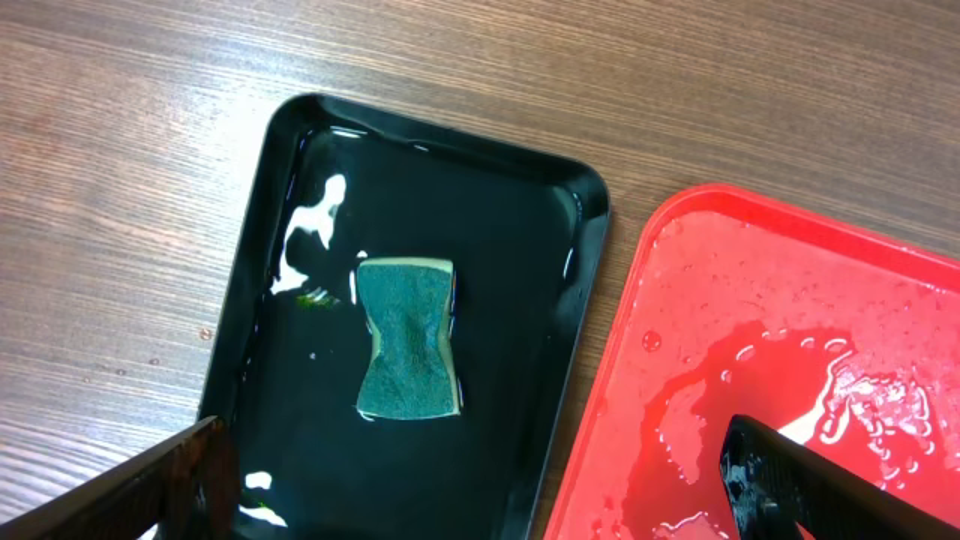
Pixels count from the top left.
Still short of the red tray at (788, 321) after the jaws advance 0.4 m straight ahead?

No.

sideways move needed to align with the red tray?

For the red tray: 0.195 m to the right.

do i go right to grab the green sponge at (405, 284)?

No.

In this picture, how far from the camera is the green sponge?

It's 0.266 m away.

